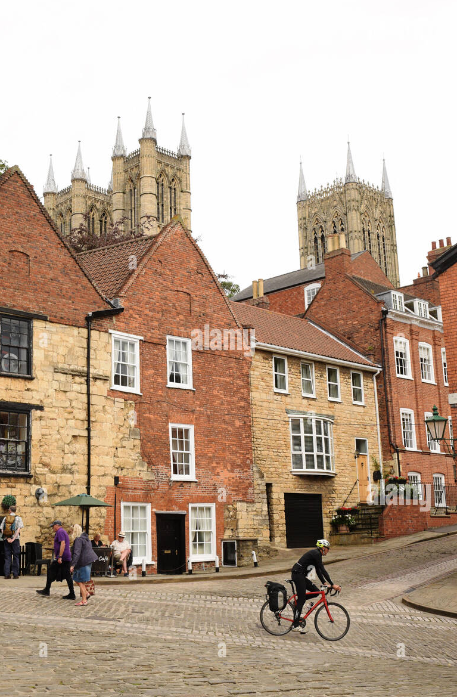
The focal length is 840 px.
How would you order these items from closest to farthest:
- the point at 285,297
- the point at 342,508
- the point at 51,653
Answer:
the point at 51,653, the point at 342,508, the point at 285,297

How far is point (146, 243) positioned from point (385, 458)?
1659 centimetres

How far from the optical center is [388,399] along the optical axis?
40287mm

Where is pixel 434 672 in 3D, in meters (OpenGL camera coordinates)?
(2.80, -4.40, -11.32)

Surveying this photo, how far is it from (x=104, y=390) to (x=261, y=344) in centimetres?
892

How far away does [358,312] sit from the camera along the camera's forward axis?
141 ft

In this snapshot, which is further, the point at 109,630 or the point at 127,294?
the point at 127,294

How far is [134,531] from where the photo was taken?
87.7 feet

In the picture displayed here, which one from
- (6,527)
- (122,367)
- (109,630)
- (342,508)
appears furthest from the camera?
(342,508)

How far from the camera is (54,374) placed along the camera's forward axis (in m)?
25.3

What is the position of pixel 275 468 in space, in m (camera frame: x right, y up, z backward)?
(1.90, -4.83, -33.72)

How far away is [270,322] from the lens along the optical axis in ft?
126

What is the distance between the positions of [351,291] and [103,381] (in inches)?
799

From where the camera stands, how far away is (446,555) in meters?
28.7

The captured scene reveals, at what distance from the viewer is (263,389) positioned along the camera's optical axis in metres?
33.9

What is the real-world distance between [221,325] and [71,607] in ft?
56.6

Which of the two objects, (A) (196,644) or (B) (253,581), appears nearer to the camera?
(A) (196,644)

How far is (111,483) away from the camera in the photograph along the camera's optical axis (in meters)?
26.3

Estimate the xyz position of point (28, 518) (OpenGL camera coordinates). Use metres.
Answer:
(-5.67, -4.81, -23.57)

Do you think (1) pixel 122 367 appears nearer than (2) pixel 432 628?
No

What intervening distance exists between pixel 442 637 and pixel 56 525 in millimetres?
8341

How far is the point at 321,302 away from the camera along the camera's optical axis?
149 feet

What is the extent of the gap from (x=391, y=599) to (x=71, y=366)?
11.8m
